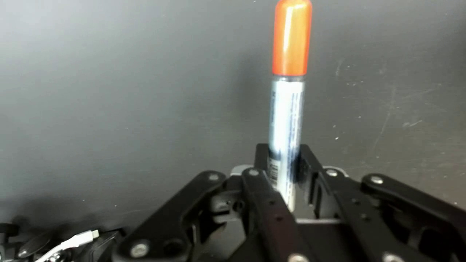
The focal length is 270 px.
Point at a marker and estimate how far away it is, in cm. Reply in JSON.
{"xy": [282, 104], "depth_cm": 15.3}
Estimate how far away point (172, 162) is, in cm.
26.5
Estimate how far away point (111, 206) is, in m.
0.28
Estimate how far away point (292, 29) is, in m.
0.14
